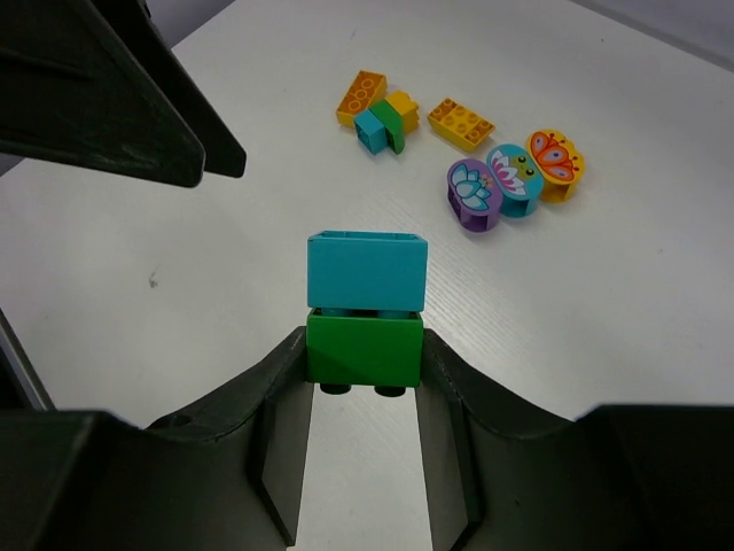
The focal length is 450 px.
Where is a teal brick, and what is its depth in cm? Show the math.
Pixel: (367, 271)
Edges: (306, 269), (425, 273)
Apparent span = sqrt((425 - 306)^2 + (273 - 269)^2) = 119 px
Physical span: about 3.2 cm
Distance from the camera = focal length * physical span / apparent span = 450 * 3.2 / 119 = 12.1 cm
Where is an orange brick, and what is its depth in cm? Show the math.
Pixel: (461, 123)
Edges: (447, 141), (469, 109)
Apparent span = sqrt((469 - 447)^2 + (141 - 109)^2) = 39 px
Physical span: about 3.8 cm
Distance from the camera = focal length * physical span / apparent span = 450 * 3.8 / 39 = 43.8 cm
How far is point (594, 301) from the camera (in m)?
0.374
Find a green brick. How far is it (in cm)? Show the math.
Pixel: (364, 348)
Edges: (307, 347), (420, 352)
Apparent span = sqrt((420 - 307)^2 + (352 - 347)^2) = 113 px
Physical span: about 3.1 cm
Distance from the camera = focal length * physical span / apparent span = 450 * 3.1 / 113 = 12.3 cm
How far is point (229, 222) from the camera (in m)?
0.467
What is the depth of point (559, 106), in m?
0.461
